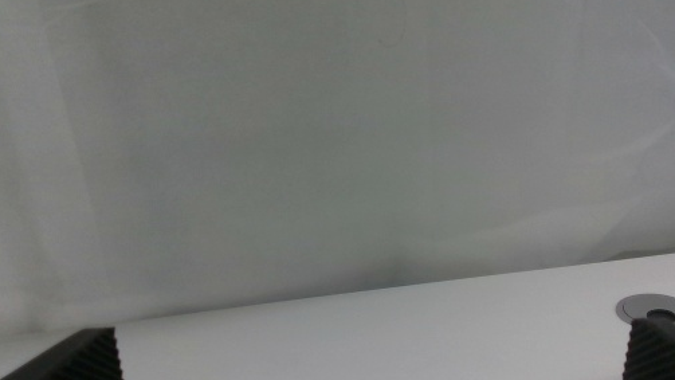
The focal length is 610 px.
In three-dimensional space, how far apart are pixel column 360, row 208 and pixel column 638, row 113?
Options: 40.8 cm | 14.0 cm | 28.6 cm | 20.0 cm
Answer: 28.6 cm
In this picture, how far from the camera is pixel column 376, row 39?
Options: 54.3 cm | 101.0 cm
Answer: 54.3 cm
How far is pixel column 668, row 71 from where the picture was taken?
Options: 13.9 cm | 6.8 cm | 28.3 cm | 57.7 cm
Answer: 57.7 cm
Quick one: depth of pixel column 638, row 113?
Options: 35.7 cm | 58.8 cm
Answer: 58.8 cm
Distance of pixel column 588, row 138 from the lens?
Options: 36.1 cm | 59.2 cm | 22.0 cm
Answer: 59.2 cm
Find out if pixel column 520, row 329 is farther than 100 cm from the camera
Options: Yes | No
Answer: No
